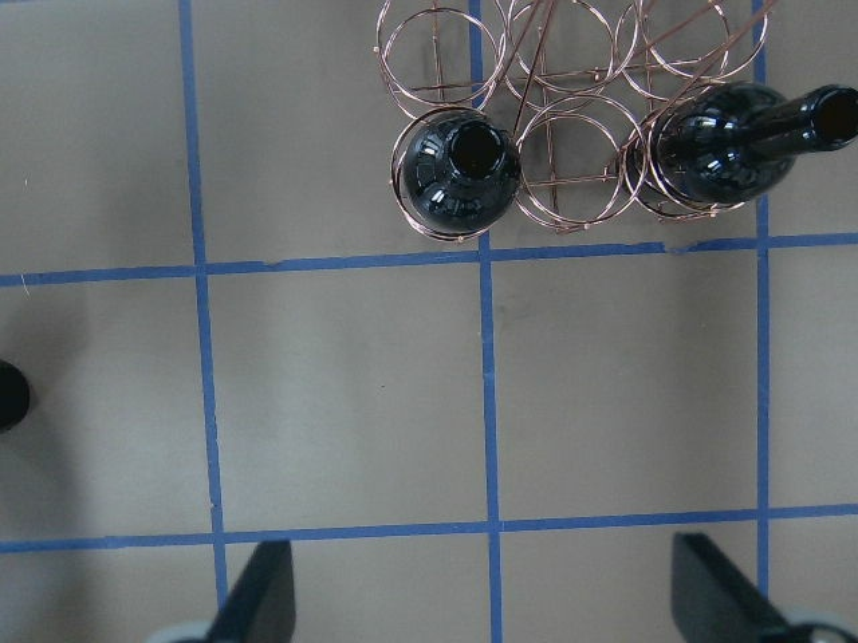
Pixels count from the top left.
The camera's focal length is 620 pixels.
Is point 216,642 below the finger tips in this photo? yes
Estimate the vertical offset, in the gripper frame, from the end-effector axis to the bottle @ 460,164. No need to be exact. up by 12 cm
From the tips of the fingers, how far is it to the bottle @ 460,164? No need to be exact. 17 cm
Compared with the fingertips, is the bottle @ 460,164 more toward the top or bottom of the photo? top
